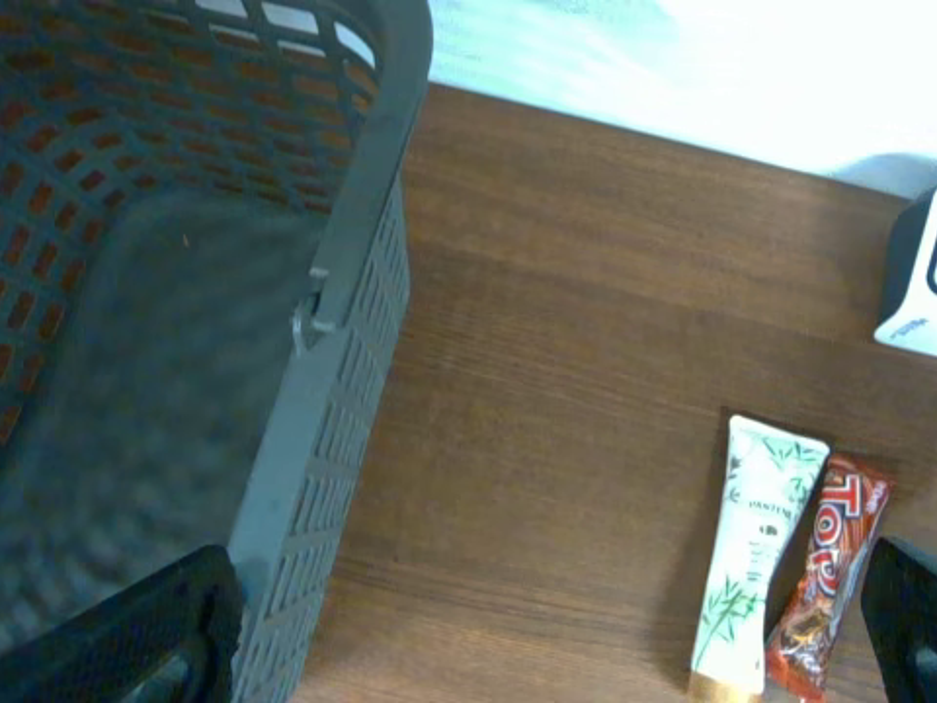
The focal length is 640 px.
The left-right offset of the red foil packet with respect to the end effector is 22 centimetres to the right.
From the fingertips, the distance to the tube at 777,457 comes to 43 centimetres.
From where the picture was taken, the red foil packet is about 47 centimetres away.
